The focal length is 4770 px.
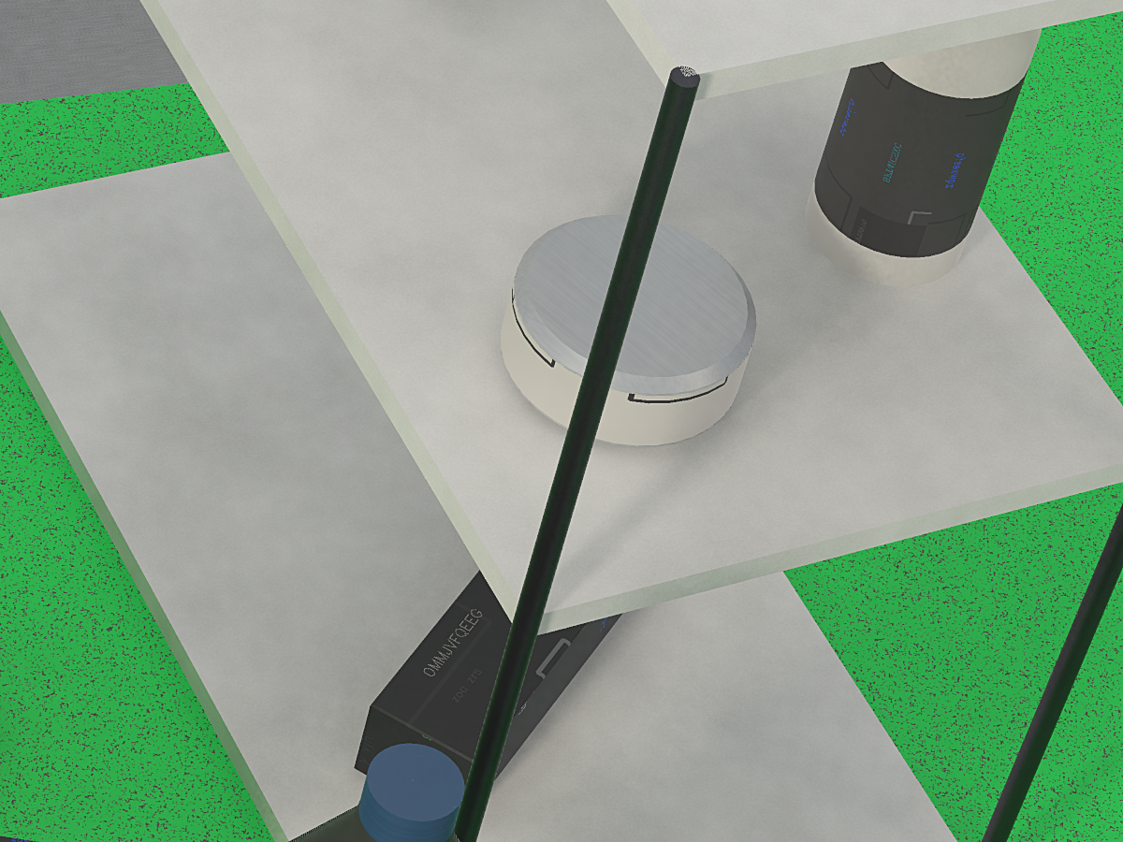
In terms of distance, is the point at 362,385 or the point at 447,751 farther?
the point at 362,385

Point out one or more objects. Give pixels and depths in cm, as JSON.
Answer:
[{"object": "can", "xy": [663, 341], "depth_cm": 162.3}]

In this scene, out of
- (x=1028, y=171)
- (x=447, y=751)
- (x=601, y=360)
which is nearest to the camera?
(x=601, y=360)

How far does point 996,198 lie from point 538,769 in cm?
42.7

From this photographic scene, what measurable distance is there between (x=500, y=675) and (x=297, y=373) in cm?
40.3

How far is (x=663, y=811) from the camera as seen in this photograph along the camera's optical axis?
1.850 meters

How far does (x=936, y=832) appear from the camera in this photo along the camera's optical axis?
1870mm

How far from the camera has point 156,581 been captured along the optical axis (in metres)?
1.880

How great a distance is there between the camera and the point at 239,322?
1.985m

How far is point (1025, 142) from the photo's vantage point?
2.174 meters

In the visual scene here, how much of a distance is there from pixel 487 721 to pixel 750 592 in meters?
0.345

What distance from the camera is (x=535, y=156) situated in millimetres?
1725

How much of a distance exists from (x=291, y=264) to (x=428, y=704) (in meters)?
0.274

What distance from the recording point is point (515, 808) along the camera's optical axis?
1.837 meters

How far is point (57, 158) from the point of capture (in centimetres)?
204.6

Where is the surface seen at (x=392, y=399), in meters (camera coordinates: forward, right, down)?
(1.633, -0.058, -0.008)

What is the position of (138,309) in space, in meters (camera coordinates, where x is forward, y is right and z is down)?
(1.979, -0.175, -0.046)

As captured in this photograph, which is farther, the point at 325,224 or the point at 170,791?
the point at 170,791
